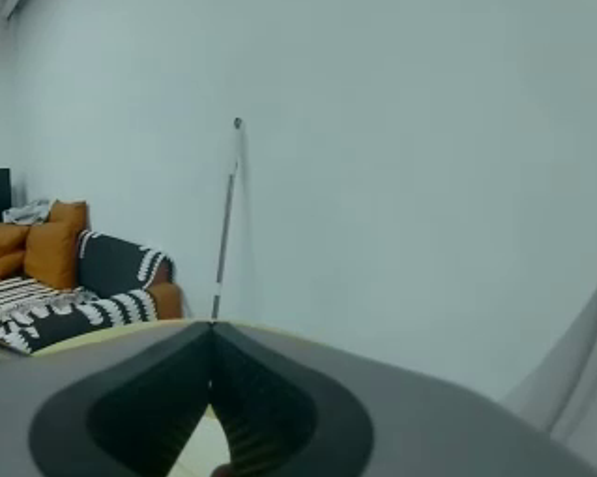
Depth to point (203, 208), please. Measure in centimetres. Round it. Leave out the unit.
90
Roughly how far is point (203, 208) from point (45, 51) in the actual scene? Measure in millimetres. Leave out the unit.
1843
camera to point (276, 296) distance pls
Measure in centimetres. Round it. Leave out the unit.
87
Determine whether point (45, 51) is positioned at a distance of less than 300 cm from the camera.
yes
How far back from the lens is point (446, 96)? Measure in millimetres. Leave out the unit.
576
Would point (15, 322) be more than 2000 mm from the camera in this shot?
no
